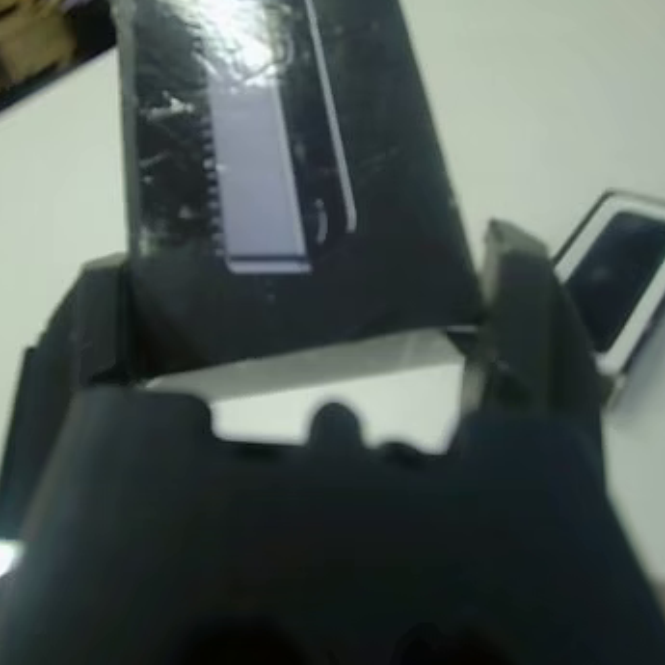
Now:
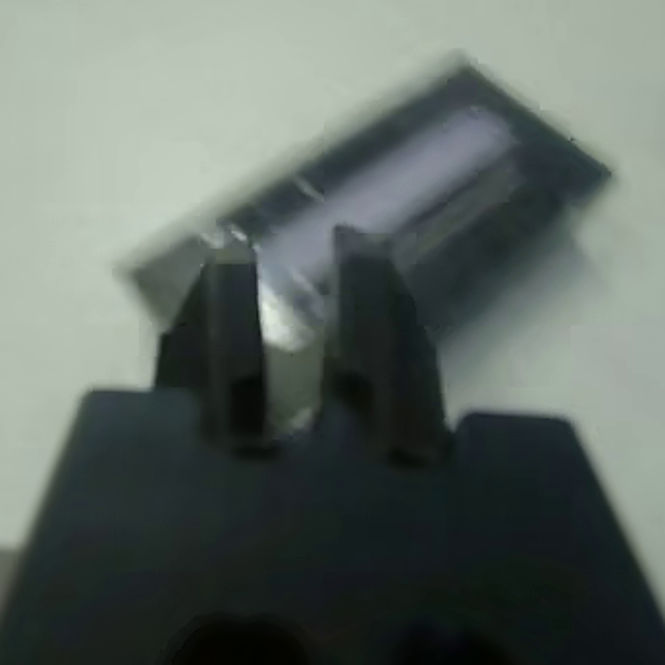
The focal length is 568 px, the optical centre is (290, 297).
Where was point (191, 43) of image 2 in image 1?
hidden
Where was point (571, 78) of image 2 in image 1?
[657, 173]
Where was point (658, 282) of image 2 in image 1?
out of view
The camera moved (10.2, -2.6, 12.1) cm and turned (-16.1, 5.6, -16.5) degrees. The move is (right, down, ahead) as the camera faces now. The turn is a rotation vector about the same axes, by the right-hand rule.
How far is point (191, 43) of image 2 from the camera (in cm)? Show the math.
In image 1: hidden, so can't triangulate
Depth by eye ≈ 19.1 cm
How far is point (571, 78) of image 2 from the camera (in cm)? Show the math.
In image 1: (657, 173)
Lens distortion: small
With the camera's turn undone = (657, 173) rotated by (16.1, -5.6, 16.5) degrees = (650, 115)
Parallax in x = 650 - 571 = 79 px
Pixels from centre = 650 - 290 = 360 px
Depth = (focal length × move right - pixels from centre × move ahead) / parallax = (568 × 10.2 - 360 × 12.1) / 79 = (5793.6 - 4356) / 79 = 1437.6 / 79 = 18.2 cm
